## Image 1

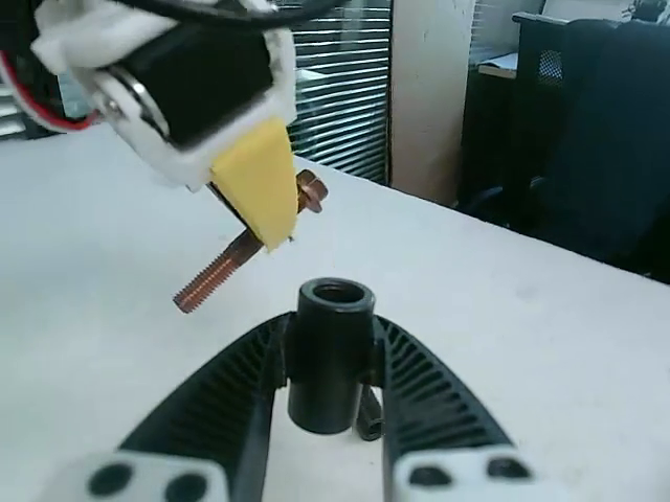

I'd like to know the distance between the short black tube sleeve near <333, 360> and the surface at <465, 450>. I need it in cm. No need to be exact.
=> 5 centimeters
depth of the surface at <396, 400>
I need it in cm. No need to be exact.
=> 10 centimeters
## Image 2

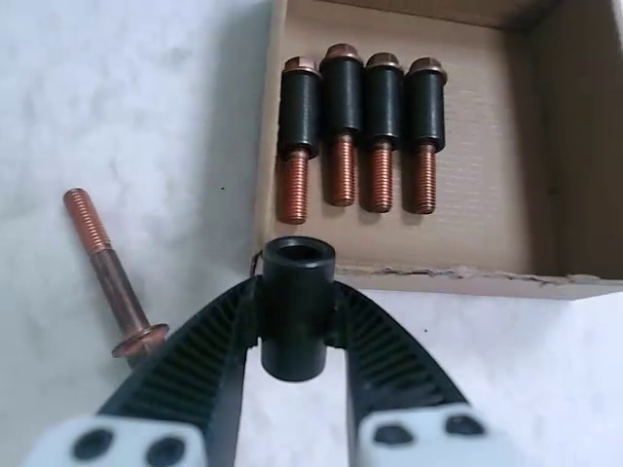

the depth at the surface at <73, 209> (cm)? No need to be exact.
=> 18 centimeters
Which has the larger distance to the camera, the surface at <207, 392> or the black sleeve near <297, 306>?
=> The black sleeve near <297, 306>
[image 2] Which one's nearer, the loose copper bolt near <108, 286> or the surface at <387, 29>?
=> The loose copper bolt near <108, 286>
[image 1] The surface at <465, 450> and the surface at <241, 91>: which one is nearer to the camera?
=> The surface at <465, 450>
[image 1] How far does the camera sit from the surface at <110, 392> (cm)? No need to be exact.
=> 28 centimeters
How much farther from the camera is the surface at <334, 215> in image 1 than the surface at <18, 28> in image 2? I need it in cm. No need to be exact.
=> 29 centimeters
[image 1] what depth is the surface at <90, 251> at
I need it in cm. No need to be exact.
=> 40 centimeters
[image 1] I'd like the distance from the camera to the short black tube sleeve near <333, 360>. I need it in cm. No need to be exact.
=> 12 centimeters
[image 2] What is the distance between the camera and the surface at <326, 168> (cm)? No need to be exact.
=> 21 centimeters
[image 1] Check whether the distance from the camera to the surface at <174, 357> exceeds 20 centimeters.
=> Yes
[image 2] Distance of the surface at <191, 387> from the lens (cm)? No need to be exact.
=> 9 centimeters
